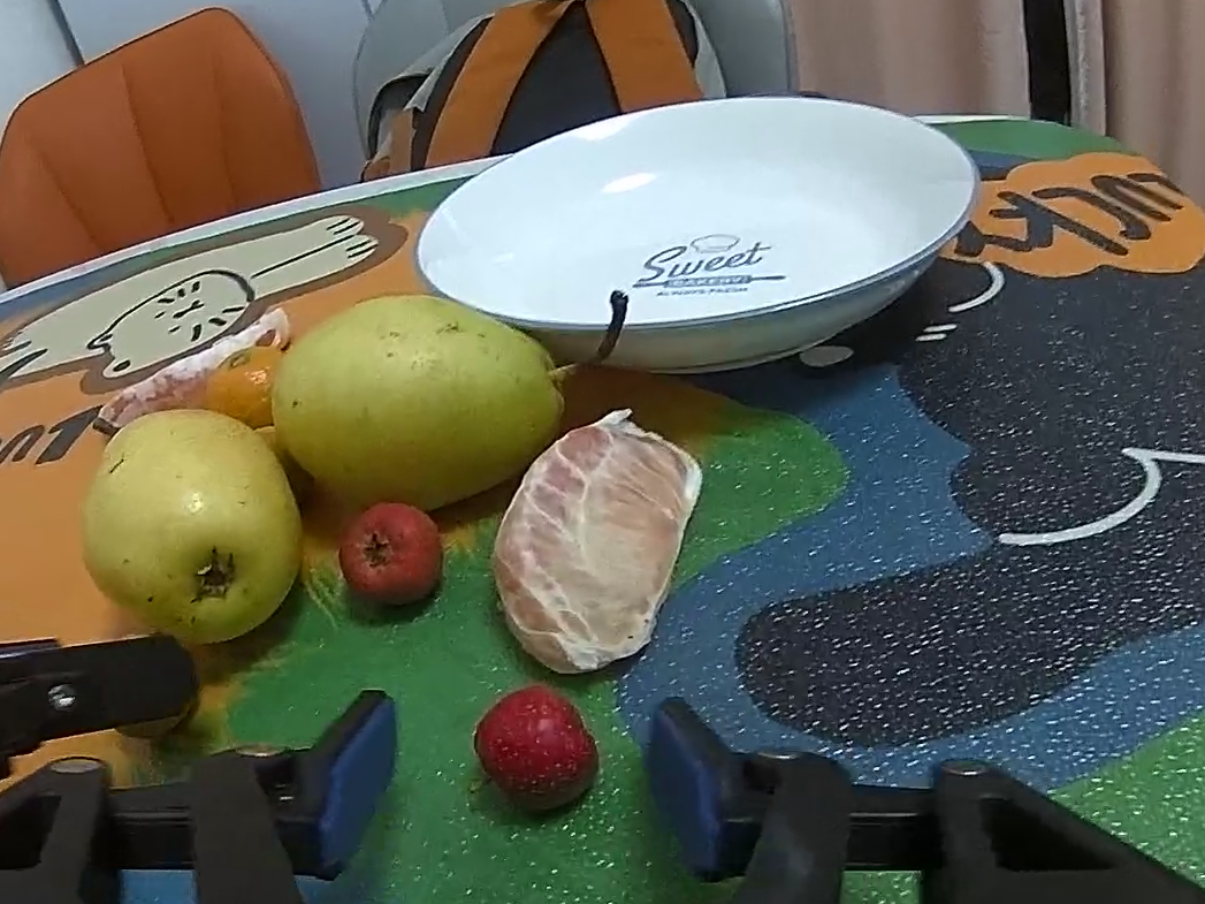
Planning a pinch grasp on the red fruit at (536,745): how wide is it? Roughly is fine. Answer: 2 cm
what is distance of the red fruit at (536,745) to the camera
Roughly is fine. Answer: 16 cm
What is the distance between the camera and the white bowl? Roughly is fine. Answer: 32 cm
